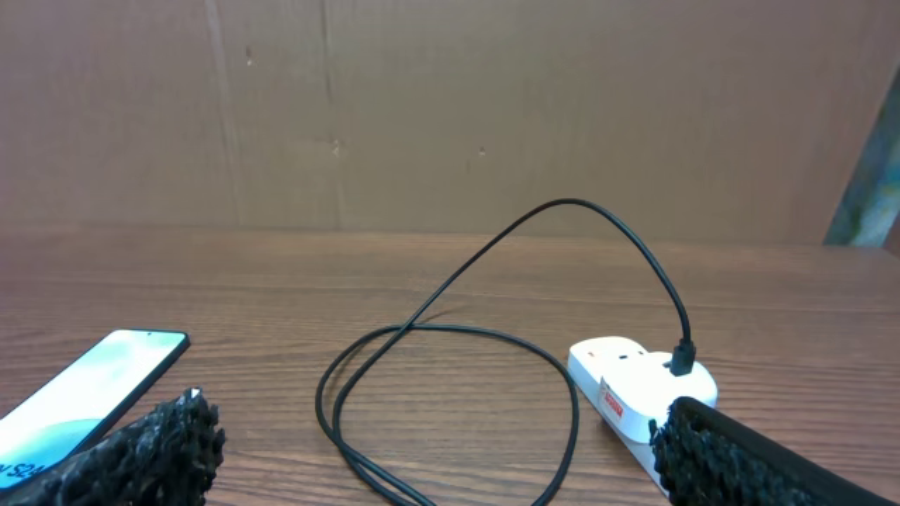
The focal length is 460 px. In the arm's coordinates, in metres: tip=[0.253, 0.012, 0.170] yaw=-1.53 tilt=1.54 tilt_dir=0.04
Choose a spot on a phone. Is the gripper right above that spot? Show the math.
Phone: pixel (58, 423)
Where the gripper would land: below the picture
Error right in the picture ≈ -0.271 m
Error up in the picture ≈ 0.159 m
Picture right, in the arm's axes = (cos(yaw), sin(yaw)) = (cos(-1.53), sin(-1.53)) = (0.041, -0.999)
Picture up, in the arm's axes = (-sin(yaw), cos(yaw)) = (0.999, 0.041)
Move = error right × picture right + error up × picture up = -0.271 × (0.041, -0.999) + 0.159 × (0.999, 0.041) = (0.148, 0.277) m
Target = tip + move = (0.253, 0.012) + (0.148, 0.277) = (0.401, 0.289) m
Length of the move = √(0.148² + 0.277²) = 0.314 m
Lined up (within 0.02 m)? 0.314 ≥ 0.02, so no
